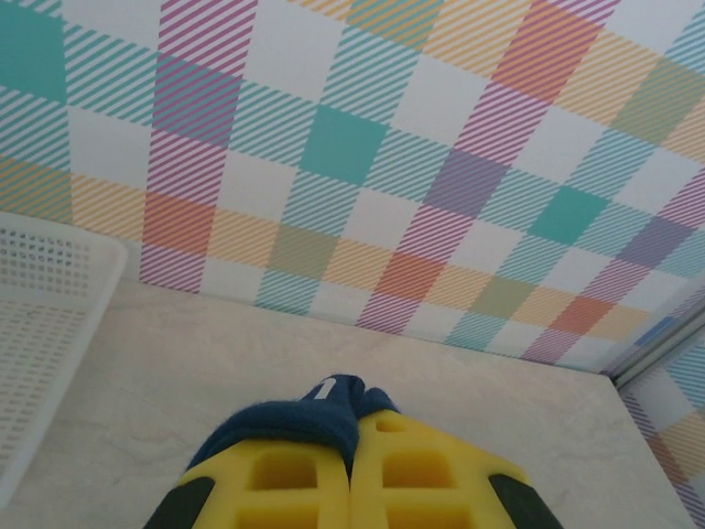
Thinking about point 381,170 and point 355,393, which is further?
point 381,170

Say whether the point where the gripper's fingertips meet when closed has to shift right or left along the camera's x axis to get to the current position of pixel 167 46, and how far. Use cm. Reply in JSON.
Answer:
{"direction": "left", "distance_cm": 18.4}

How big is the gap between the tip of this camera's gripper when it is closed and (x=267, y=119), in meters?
0.464

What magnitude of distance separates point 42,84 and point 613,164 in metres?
0.694

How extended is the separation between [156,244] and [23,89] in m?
0.230

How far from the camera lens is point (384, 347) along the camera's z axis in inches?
28.46

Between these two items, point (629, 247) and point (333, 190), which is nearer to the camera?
point (333, 190)

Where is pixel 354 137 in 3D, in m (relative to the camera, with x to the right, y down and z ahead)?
(0.010, -0.155, 0.522)

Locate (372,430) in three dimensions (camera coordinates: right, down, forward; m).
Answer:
(0.005, 0.030, 0.078)

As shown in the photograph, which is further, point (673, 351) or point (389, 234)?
point (673, 351)

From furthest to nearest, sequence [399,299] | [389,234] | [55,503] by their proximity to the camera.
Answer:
1. [399,299]
2. [389,234]
3. [55,503]

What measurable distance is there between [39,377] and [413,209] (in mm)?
503

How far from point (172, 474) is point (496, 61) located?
1.898 ft

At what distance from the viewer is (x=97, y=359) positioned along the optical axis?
0.535 meters

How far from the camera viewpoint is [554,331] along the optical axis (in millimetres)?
803

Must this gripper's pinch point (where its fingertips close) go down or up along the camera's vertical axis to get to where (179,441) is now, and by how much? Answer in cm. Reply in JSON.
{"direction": "down", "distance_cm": 16.8}

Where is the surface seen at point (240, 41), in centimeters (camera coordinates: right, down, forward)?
(-10.9, -23.2, 44.3)

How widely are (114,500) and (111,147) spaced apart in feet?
1.272

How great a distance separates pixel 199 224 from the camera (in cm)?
58.7

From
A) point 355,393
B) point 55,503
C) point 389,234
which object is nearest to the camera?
point 355,393

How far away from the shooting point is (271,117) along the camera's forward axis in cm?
49.9

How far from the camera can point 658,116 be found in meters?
0.533

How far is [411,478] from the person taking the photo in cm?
7.3

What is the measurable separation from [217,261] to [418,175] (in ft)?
1.018

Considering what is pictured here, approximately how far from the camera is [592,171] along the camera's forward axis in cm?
57.9

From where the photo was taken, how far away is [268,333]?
2.164ft

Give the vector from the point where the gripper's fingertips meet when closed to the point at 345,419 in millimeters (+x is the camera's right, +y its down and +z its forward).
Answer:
(-1, -7, -13)
